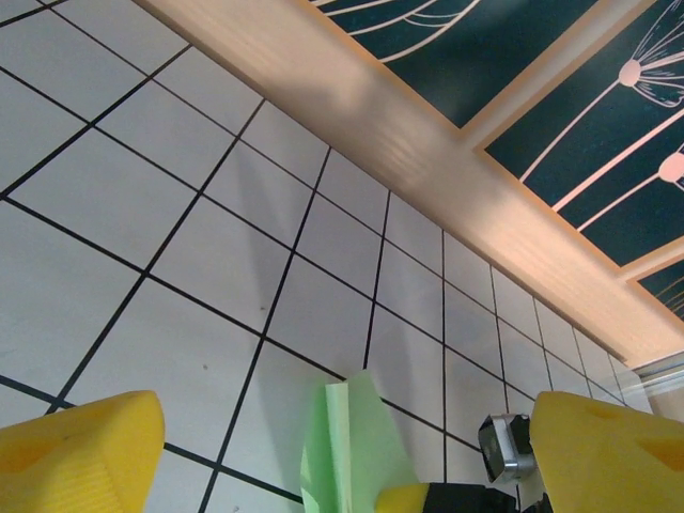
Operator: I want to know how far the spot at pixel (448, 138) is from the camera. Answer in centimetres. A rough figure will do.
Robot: About 54cm from the camera.
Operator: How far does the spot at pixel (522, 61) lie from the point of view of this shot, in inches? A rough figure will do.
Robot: 19in.
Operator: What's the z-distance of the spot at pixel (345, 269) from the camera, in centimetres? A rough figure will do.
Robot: Around 44cm.
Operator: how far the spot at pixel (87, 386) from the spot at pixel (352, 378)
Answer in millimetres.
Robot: approx 200mm
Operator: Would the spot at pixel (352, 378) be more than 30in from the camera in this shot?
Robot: no
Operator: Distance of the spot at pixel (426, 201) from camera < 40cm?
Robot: no
